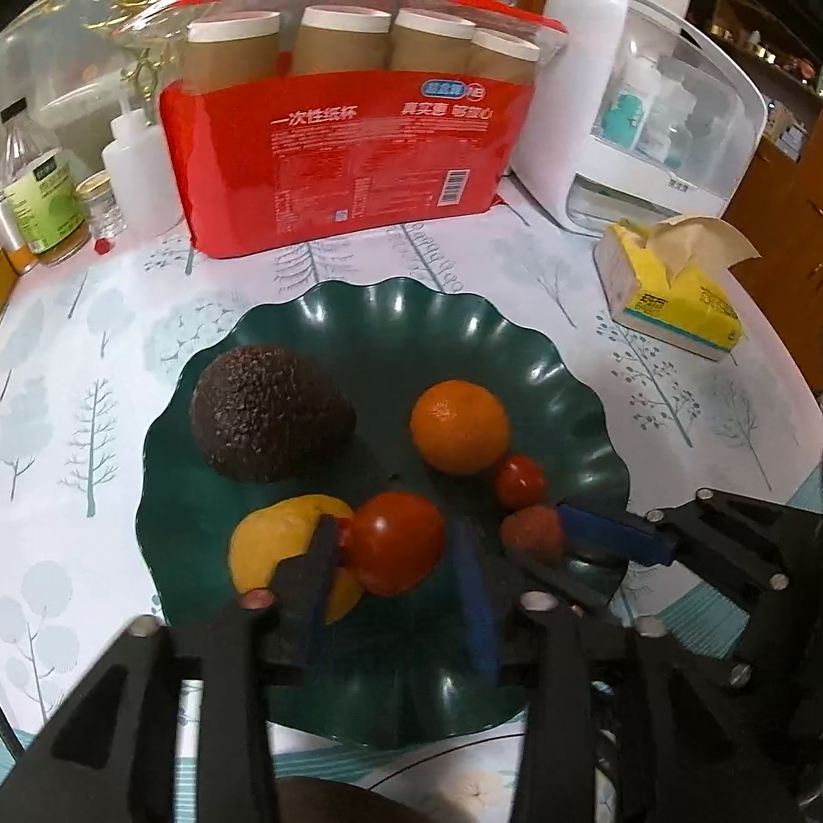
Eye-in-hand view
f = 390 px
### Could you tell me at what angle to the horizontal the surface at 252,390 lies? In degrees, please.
15°

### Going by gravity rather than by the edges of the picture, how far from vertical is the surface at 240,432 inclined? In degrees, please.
56°

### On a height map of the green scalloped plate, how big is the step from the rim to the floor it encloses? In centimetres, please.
1.9 centimetres

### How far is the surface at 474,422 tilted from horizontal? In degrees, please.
18°

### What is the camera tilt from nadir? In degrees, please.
32°

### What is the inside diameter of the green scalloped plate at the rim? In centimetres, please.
22.4 centimetres

